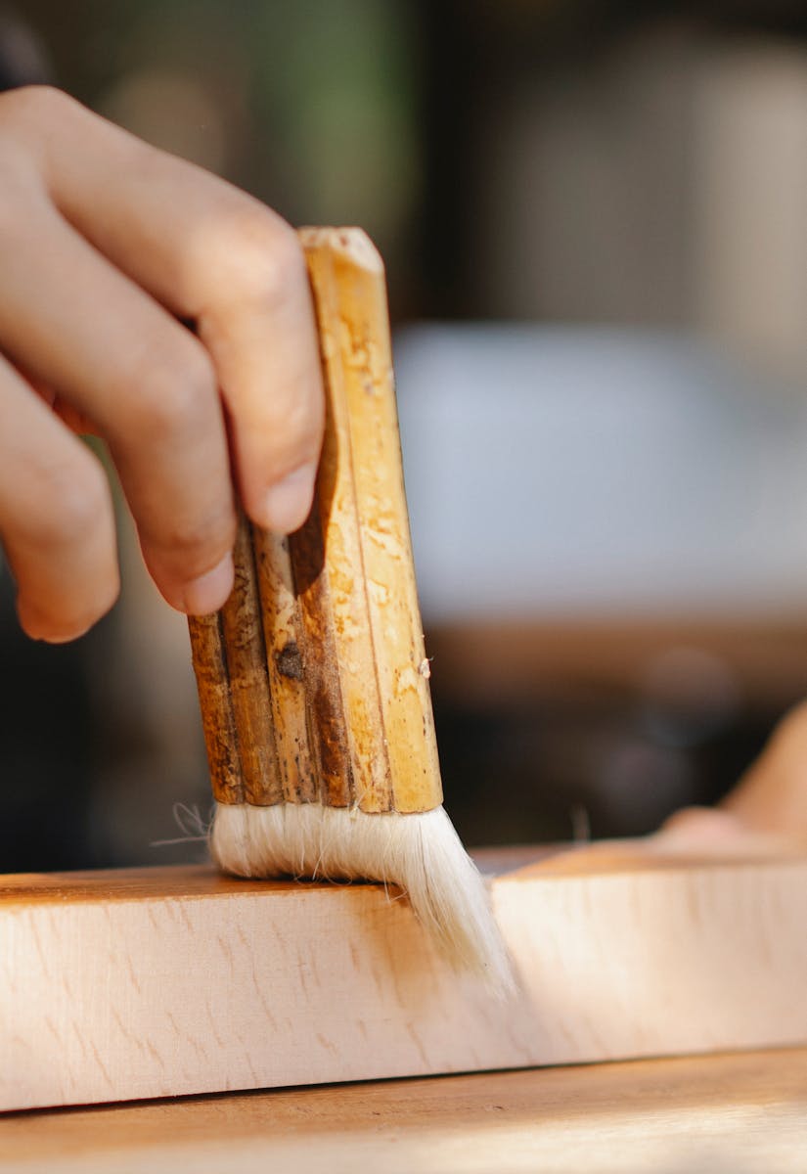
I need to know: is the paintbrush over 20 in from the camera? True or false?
false

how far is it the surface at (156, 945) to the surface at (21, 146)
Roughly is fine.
6 in

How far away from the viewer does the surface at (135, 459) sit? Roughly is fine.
The surface at (135, 459) sits about 11 in away.

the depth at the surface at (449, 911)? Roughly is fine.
About 12 in from the camera.

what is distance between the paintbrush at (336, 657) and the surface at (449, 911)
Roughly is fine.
They're about 2 in apart.

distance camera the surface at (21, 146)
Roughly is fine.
Roughly 11 in from the viewpoint.

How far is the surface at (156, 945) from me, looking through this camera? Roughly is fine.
Roughly 12 in from the viewpoint.

